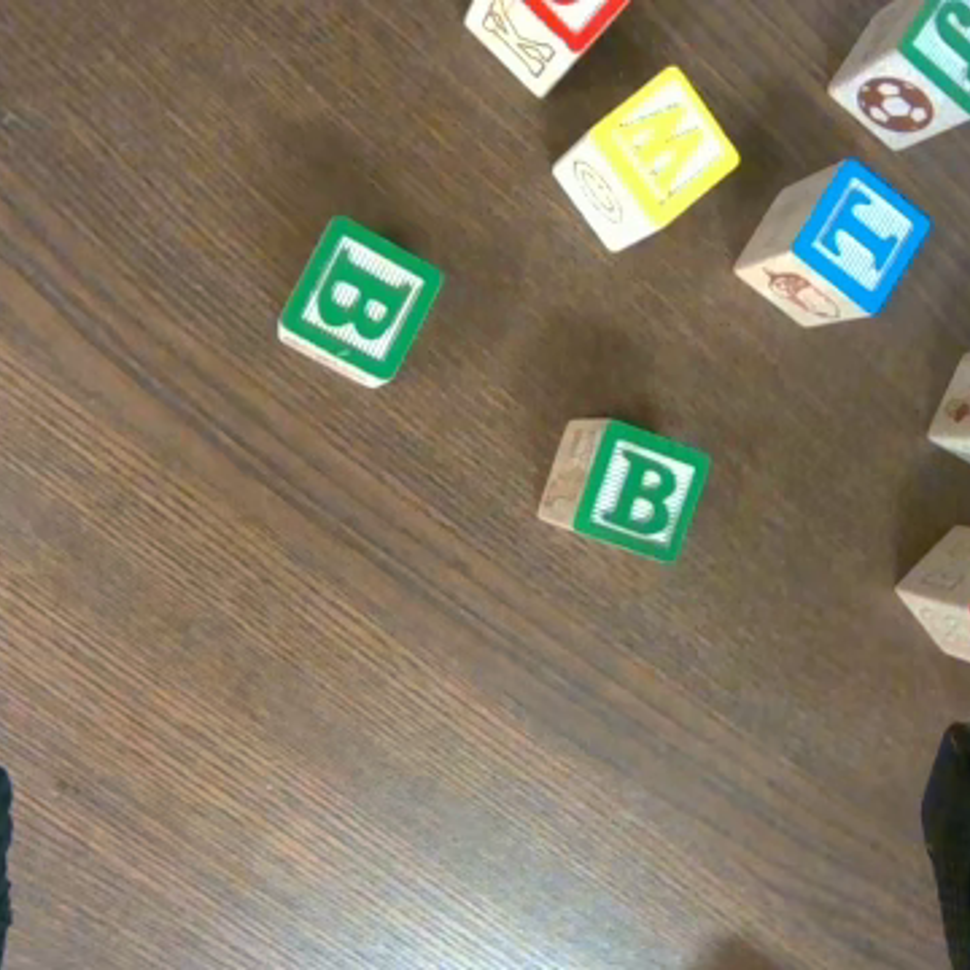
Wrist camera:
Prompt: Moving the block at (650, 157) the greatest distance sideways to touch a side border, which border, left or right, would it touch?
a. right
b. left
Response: b.

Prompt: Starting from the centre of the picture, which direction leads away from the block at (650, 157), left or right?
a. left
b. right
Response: a.

